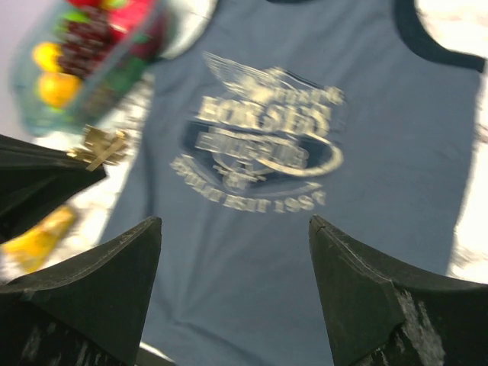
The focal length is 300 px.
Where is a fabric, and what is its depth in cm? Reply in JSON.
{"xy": [325, 108], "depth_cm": 37.2}
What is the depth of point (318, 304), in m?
0.328
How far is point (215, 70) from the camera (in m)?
0.464
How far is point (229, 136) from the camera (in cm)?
42.8
